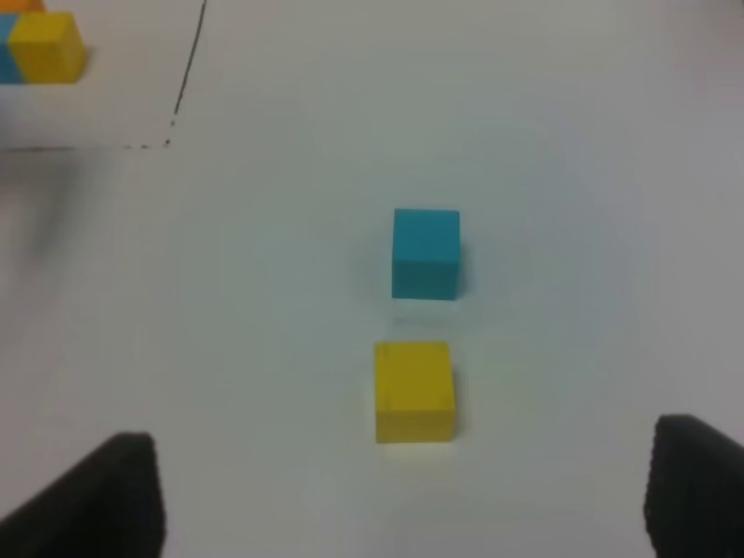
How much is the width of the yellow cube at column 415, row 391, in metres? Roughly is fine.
0.04 m.

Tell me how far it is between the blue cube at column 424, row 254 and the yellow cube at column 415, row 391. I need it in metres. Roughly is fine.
0.09 m.

